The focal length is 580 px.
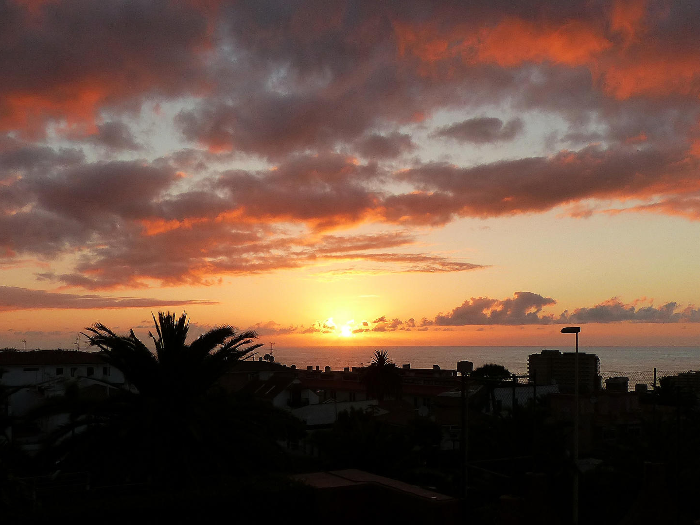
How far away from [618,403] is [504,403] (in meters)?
8.98

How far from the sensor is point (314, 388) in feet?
253

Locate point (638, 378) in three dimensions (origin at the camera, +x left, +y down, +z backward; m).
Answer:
(-16.69, 6.74, -33.65)

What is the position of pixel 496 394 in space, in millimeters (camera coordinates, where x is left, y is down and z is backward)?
(-12881, 11699, -51404)

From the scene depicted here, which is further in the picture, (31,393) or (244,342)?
(31,393)

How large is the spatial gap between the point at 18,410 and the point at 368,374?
120ft

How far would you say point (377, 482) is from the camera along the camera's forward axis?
12029mm

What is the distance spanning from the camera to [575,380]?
15430mm

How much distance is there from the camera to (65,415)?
43.9 meters

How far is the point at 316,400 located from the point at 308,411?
1440cm

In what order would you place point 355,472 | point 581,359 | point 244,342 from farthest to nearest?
1. point 581,359
2. point 244,342
3. point 355,472

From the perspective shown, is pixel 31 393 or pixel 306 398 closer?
pixel 31 393

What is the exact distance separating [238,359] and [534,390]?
827 cm

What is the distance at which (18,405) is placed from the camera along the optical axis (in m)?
48.3

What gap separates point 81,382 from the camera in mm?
55402

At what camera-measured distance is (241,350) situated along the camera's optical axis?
16.0m

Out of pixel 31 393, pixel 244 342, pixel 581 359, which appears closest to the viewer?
pixel 244 342

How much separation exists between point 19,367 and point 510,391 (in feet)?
165

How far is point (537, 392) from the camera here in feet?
182

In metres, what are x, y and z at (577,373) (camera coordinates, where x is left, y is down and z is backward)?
(-6.24, 3.05, -15.95)

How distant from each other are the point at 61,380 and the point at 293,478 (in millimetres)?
43888

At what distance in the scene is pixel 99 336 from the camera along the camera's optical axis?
14452 millimetres

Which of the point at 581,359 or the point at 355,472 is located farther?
the point at 581,359
